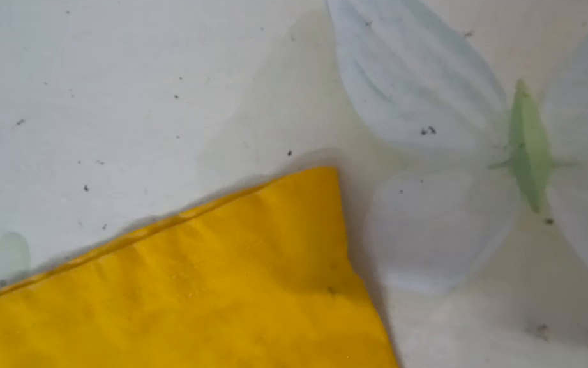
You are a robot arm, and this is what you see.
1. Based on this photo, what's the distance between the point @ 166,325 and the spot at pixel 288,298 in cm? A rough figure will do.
4
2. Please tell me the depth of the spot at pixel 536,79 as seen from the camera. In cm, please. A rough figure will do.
10
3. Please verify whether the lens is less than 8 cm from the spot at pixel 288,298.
No.
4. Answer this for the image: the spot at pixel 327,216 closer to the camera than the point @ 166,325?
Yes.
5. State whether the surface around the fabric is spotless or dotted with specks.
Dotted with dark specks
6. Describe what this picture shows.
A piece of yellow fabric lies on a pale surface with a white flower-like pattern, light green accents and scattered small dark specks.
